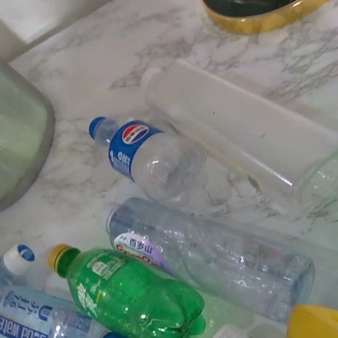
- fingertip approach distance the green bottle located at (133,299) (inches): 5.1
